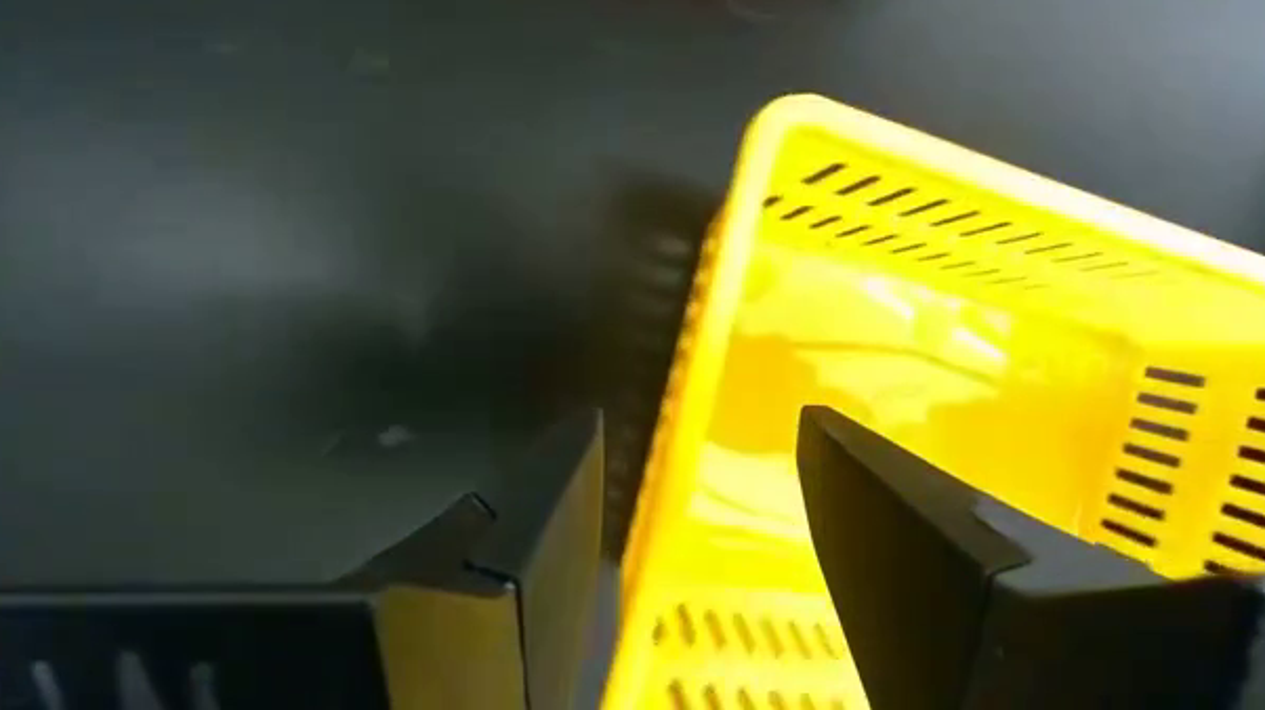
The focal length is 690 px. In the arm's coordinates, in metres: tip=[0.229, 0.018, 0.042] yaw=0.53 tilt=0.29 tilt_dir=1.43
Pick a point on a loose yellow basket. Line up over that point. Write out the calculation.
Loose yellow basket: at (934, 393)
Where the gripper would land: (659, 384)
Error right in the picture ≈ 0.067 m
Error up in the picture ≈ -0.004 m
Picture right, in the arm's axes = (cos(yaw), sin(yaw)) = (cos(0.53), sin(0.53)) = (0.863, 0.506)
Picture up, in the arm's axes = (-sin(yaw), cos(yaw)) = (-0.506, 0.863)
Move = error right × picture right + error up × picture up = 0.067 × (0.863, 0.506) + (-0.004) × (-0.506, 0.863) = (0.060, 0.030) m
New position = tip + move = (0.229, 0.018) + (0.060, 0.030) = (0.289, 0.048) m
Length of the move = √(0.060² + 0.030²) = 0.067 m
Lined up before moving (within 0.02 m)? 0.067 ≥ 0.02, so no
